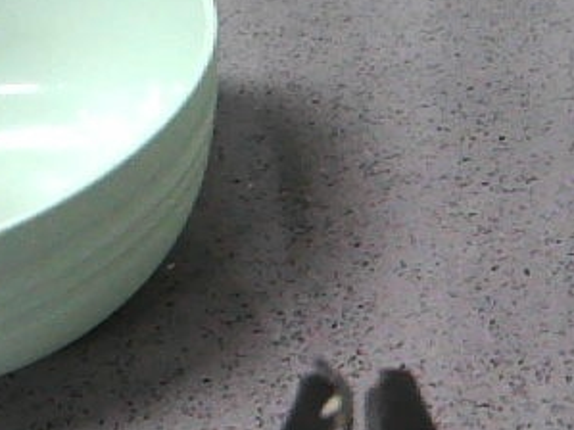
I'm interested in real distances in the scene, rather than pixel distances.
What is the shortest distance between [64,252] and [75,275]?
1.2 cm

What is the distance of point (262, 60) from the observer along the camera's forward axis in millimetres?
456

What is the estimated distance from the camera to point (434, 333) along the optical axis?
31.4 cm

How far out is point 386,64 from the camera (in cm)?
44.0

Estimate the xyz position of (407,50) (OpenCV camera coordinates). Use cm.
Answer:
(5.8, -7.9, 44.7)

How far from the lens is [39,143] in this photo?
0.393m

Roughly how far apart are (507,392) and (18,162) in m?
0.217

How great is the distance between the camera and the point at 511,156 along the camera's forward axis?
1.242 feet

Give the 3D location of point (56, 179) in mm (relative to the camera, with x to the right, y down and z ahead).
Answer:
(-92, -14, 383)

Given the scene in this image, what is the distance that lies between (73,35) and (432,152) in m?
0.153

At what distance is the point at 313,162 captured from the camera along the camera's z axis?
0.391m

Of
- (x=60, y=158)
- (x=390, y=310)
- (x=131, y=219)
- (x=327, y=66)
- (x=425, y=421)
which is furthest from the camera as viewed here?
(x=327, y=66)

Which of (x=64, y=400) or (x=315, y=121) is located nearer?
(x=64, y=400)

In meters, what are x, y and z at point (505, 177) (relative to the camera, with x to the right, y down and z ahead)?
(0.087, -0.015, 0.369)

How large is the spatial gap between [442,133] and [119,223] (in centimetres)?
17.8

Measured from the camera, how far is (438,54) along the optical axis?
44.1 cm

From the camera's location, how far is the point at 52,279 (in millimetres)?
256

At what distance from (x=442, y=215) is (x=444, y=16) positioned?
150 millimetres

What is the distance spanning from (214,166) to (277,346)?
105 mm

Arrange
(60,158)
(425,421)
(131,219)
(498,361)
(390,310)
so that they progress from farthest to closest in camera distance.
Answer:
1. (60,158)
2. (390,310)
3. (498,361)
4. (131,219)
5. (425,421)

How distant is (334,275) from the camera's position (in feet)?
1.118

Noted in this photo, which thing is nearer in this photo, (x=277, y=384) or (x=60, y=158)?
(x=277, y=384)
